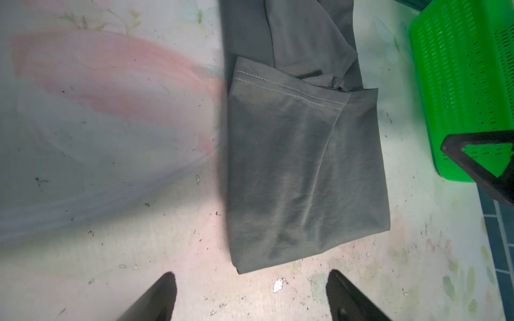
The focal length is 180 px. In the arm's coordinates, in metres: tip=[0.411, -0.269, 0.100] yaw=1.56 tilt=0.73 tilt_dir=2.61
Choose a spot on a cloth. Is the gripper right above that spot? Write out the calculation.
Cloth: pixel (307, 201)
Where the gripper would land: (211, 243)
Error right in the image ≈ 0.111 m
Error up in the image ≈ 0.037 m
Image right, in the arm's axes = (cos(yaw), sin(yaw)) = (cos(1.56), sin(1.56)) = (0.011, 1.000)
Image up, in the arm's axes = (-sin(yaw), cos(yaw)) = (-1.000, 0.011)
Move = error right × image right + error up × image up = 0.111 × (0.011, 1.000) + 0.037 × (-1.000, 0.011) = (-0.036, 0.111) m
Goal = tip + move = (0.411, -0.269) + (-0.036, 0.111) = (0.375, -0.158) m
Distance to move = √((-0.036)² + 0.111²) = 0.117 m
Lined up (within 0.02 m)? 0.117 ≥ 0.02, so no
